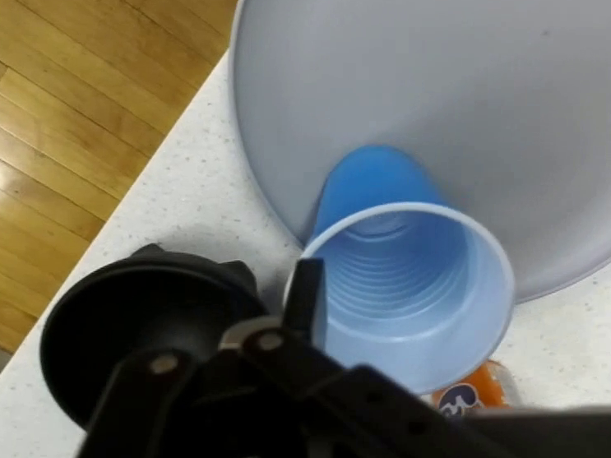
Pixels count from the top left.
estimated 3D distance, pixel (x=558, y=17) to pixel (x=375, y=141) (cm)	11.5
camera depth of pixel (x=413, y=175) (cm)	28.7
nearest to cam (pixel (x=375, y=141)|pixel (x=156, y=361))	pixel (x=156, y=361)
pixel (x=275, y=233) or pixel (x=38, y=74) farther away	pixel (x=38, y=74)
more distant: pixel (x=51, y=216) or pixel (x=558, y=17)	pixel (x=51, y=216)
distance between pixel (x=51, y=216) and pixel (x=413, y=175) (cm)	121.6
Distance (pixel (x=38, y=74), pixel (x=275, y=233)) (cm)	103.3
